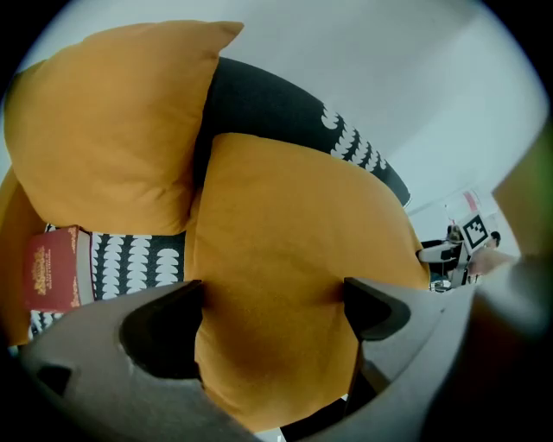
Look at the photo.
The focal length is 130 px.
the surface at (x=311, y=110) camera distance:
0.21 m
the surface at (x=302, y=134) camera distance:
0.23 m
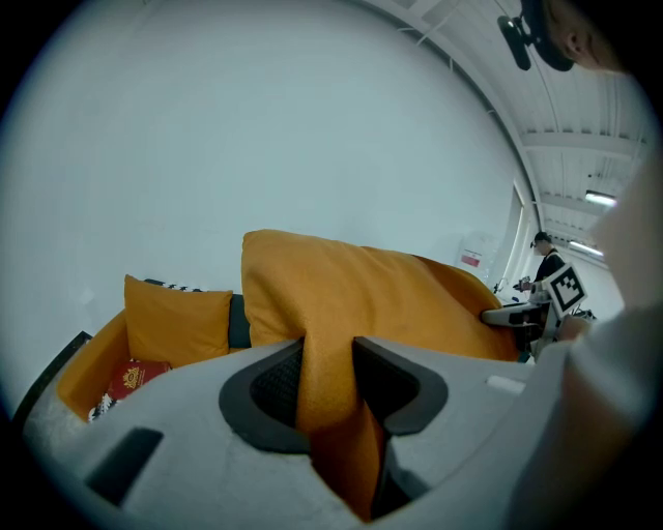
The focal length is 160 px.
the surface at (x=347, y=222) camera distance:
0.75 m
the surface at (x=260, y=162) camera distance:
0.56 m
